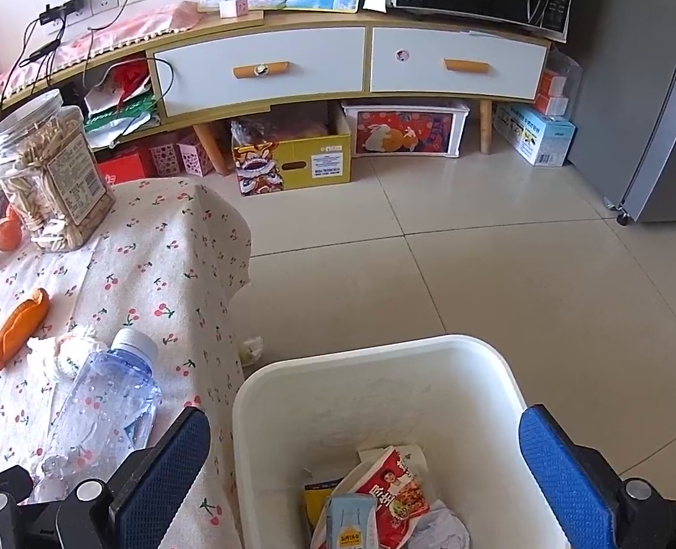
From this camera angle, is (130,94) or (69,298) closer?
(69,298)

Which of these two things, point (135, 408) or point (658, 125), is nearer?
point (135, 408)

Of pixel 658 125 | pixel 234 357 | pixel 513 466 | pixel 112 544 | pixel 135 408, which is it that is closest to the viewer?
pixel 112 544

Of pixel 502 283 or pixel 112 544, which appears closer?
pixel 112 544

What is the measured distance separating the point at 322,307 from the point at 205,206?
31.0 cm

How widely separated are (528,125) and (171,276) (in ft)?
3.606

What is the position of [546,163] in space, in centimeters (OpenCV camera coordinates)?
(63.7, -35.8, 102.3)

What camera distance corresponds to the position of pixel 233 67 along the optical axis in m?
0.737

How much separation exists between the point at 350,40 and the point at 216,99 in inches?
12.87

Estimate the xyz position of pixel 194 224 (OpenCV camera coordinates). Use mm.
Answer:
(-140, -50, 352)

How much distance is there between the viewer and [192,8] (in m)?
0.744

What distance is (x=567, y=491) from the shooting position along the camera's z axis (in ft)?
0.216

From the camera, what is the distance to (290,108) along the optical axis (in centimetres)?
98.0

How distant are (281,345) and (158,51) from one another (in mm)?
682

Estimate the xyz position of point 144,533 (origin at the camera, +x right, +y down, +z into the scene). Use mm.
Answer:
(-44, 55, 61)

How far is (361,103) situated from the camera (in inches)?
35.85

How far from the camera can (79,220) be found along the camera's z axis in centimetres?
31.6

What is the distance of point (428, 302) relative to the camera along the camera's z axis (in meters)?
0.674

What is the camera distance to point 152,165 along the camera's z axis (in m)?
0.963

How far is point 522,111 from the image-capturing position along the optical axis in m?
1.006

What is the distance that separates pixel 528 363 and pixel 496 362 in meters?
0.354

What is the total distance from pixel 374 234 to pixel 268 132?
0.389 metres

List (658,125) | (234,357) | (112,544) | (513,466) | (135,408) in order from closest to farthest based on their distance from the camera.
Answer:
1. (112,544)
2. (135,408)
3. (513,466)
4. (234,357)
5. (658,125)
